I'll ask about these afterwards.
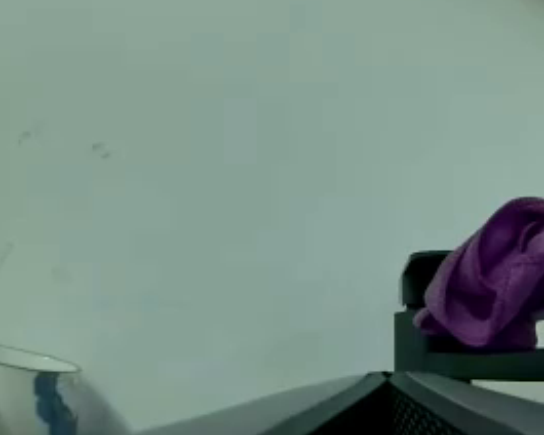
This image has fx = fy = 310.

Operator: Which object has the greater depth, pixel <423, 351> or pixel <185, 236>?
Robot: That would be pixel <185, 236>.
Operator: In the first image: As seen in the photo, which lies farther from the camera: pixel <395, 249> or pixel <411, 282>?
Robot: Pixel <395, 249> is the farther one.
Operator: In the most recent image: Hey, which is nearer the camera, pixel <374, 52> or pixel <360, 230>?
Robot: Should be pixel <360, 230>.
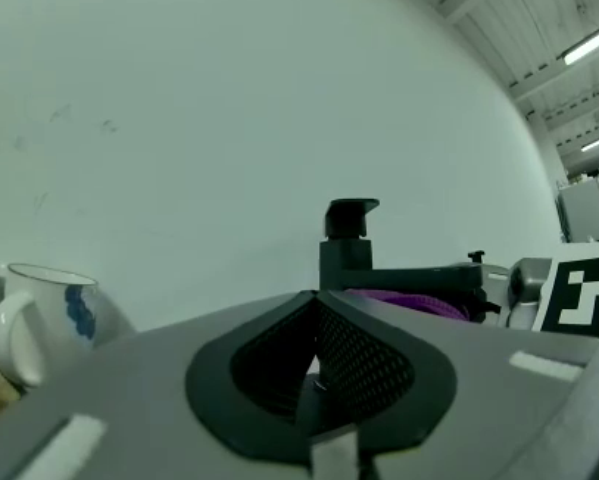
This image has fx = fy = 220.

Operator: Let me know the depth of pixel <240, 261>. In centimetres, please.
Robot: It's about 24.2 centimeters away.
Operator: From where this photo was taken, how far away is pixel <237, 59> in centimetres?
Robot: Roughly 25.3 centimeters.
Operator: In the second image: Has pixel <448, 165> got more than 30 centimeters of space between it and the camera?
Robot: Yep
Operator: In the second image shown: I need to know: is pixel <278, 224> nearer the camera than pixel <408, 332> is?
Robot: Nope
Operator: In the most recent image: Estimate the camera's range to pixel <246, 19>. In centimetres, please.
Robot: Close to 26.2 centimeters.
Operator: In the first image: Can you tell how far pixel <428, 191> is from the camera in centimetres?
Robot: Somewhere near 30.2 centimeters.
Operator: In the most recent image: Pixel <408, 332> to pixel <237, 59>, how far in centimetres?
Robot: Straight line: 37.0 centimeters.
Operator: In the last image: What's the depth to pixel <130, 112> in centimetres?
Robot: 19.4 centimeters or so.
